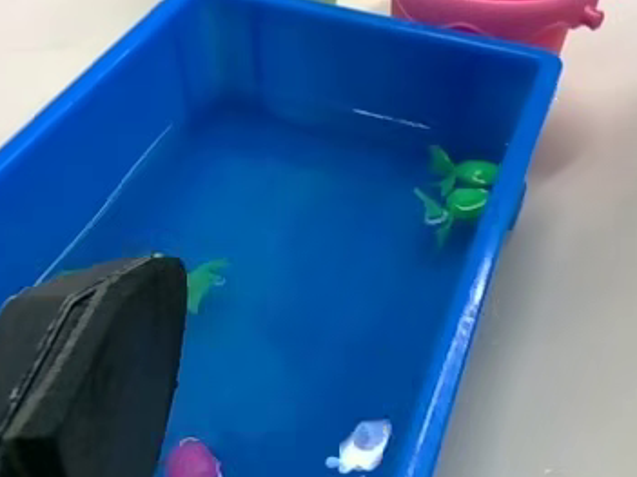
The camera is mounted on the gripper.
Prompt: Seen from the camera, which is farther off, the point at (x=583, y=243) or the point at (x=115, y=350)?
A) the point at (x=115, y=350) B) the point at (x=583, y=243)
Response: B)

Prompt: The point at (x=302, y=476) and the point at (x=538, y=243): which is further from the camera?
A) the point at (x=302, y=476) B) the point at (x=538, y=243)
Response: B)

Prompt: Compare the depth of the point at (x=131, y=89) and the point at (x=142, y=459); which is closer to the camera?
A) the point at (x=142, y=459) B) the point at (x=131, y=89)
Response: A)

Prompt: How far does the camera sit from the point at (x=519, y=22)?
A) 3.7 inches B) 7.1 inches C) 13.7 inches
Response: C)

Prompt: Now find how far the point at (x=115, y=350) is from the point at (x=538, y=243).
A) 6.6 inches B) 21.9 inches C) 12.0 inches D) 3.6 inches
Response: C)

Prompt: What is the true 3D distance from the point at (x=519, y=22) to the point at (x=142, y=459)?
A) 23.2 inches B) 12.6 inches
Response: B)

